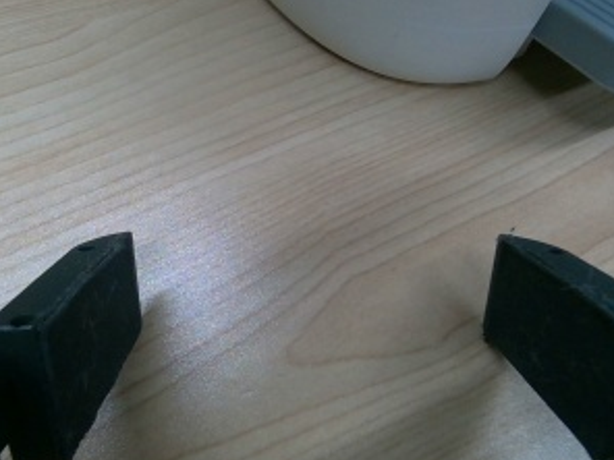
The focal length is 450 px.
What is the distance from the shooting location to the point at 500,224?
0.395 ft

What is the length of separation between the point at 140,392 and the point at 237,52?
107mm

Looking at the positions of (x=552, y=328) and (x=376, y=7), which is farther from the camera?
(x=376, y=7)

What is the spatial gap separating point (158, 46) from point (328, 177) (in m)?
0.074

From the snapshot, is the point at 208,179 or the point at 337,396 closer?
the point at 337,396

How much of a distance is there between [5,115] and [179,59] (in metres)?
0.055

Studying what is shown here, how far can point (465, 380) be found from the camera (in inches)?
3.93

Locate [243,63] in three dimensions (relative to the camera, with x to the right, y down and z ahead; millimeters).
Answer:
(-20, -53, 143)

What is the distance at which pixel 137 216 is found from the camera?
0.369ft

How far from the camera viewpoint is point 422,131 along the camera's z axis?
5.29 inches

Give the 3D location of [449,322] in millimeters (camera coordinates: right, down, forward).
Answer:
(32, 21, 106)

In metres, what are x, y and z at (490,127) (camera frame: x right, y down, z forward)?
(0.054, -0.030, 0.137)

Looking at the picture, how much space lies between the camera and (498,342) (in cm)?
9.9

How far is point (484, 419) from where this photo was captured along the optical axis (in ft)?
0.315

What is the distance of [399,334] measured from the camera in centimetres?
10.3

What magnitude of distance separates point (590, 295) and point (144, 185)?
0.100 metres

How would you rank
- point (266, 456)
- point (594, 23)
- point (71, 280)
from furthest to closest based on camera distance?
point (594, 23), point (266, 456), point (71, 280)

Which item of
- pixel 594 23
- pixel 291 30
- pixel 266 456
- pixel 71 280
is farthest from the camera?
pixel 291 30

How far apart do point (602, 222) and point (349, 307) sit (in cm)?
7.2

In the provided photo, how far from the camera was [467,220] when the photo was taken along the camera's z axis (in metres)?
0.120

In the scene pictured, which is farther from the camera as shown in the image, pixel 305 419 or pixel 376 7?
pixel 376 7

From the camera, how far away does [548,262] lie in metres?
0.078
